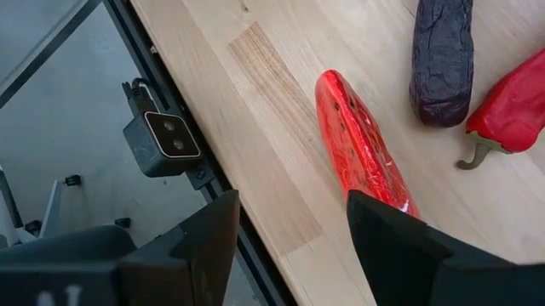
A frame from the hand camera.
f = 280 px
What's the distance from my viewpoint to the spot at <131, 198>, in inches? About 54 in.
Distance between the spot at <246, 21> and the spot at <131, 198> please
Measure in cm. About 134 cm.
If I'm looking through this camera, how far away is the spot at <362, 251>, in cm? About 9 cm.
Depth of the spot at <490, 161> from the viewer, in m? About 0.18 m.
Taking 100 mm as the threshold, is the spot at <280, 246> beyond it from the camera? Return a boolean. True
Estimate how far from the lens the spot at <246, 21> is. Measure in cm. About 25 cm.
